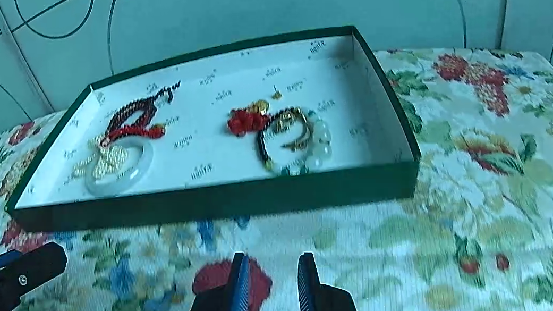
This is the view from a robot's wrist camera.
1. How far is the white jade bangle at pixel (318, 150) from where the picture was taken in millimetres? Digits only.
231
